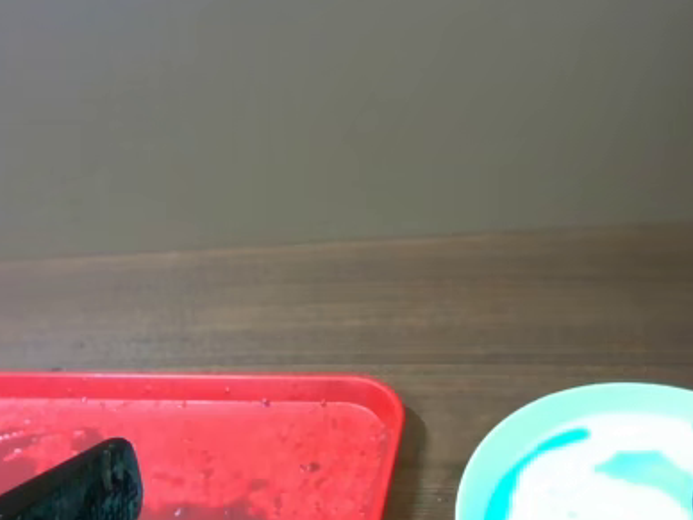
[INFO] the tray at (236, 454) distance from viewpoint: 36.8 cm.
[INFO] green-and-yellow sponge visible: No.
[INFO] the point at (265, 365) depth: 45.7 cm.
